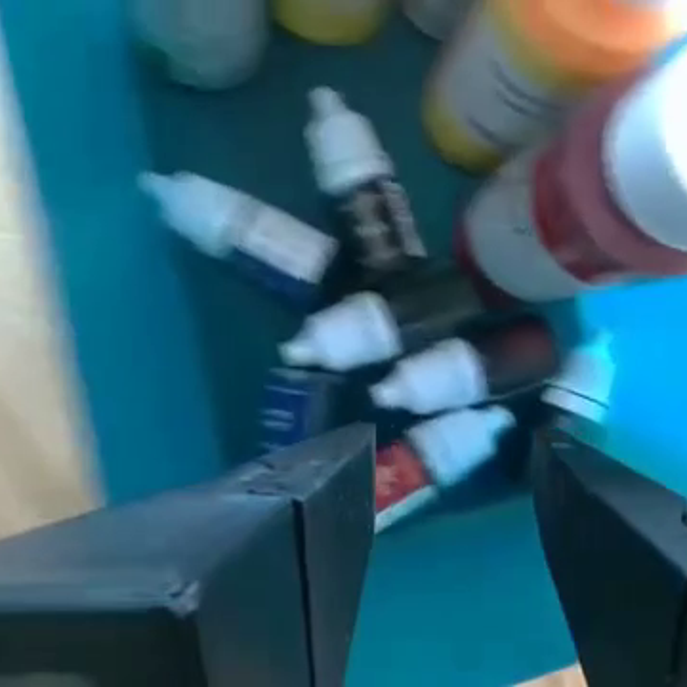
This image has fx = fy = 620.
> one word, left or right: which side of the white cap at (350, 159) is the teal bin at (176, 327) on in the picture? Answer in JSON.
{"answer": "left"}
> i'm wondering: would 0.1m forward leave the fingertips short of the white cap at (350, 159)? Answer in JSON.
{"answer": false}
